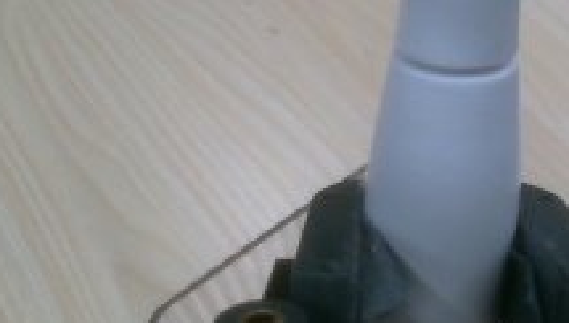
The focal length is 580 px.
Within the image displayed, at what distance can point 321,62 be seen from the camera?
0.364m

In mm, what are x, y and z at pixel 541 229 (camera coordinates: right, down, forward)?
(39, 10, 82)

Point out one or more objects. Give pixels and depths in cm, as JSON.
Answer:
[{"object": "toothbrush handle", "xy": [440, 199], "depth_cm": 8.2}]

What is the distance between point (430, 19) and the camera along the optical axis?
7.4cm

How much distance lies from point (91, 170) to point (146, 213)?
0.043 meters

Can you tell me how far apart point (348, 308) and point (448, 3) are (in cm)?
4.1

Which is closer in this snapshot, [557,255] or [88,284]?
[557,255]

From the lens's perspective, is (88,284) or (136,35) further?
(136,35)

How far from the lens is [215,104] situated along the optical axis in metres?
0.350

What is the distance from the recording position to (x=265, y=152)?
327mm

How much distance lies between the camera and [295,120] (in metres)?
0.338

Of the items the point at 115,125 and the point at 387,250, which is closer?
the point at 387,250

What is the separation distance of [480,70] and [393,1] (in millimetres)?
335

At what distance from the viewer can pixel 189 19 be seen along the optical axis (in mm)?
393

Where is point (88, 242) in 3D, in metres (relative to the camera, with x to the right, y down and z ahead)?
(-0.095, 0.041, 0.302)

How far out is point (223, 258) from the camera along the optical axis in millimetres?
291

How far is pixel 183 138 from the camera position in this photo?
0.337 m

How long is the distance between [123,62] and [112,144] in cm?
6.3
